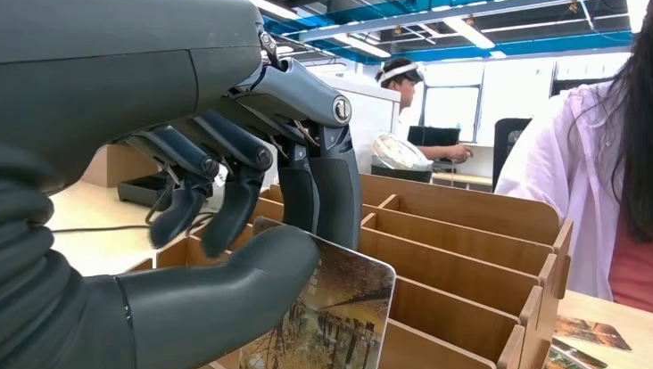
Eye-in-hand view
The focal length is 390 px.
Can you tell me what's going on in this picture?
A dark robotic hand holds a picture card by a wooden organizer with slots, while two people are nearby in a bright office-like room.
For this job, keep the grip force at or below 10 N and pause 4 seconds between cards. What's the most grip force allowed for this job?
The grip force may be at most 10 N.
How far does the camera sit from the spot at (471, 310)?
6.1in
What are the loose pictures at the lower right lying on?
They are lying on the light-coloured tabletop.
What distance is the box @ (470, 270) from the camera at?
7.1in
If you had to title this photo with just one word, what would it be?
Sorting
